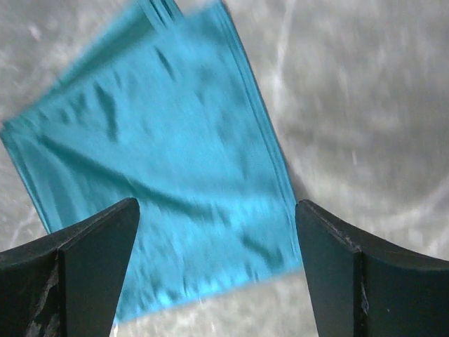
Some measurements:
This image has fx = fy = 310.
What is the remaining forward travel for the fingers to reach the cloth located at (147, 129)? Use a full sentence.
Answer: Only counting the approach direction, the cloth is forward of the fingertip plane by 4.4 inches.
How far do I shift left or right to line up with the cloth? Use a full sentence.
Answer: Laterally, the cloth lies away from the gripper tips by 2.6 inches left.
